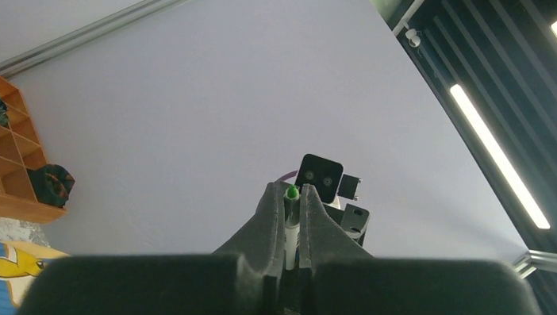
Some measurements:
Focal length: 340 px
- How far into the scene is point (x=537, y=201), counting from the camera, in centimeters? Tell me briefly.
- The distance between the lens and point (x=537, y=201) is 207.5 cm.
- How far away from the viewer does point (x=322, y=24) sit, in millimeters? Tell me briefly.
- The depth of point (x=322, y=24) is 899 mm.
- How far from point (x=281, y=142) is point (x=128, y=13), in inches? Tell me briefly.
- Point (x=128, y=13) and point (x=281, y=142) sit about 19.4 in from each other.
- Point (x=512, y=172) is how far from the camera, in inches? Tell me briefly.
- Along the camera's viewing axis, point (x=512, y=172) is 83.7 in out.
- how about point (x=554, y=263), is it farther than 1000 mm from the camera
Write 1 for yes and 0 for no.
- 0
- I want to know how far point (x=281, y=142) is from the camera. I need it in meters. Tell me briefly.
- In camera coordinates, point (x=281, y=142) has a depth of 0.843 m.
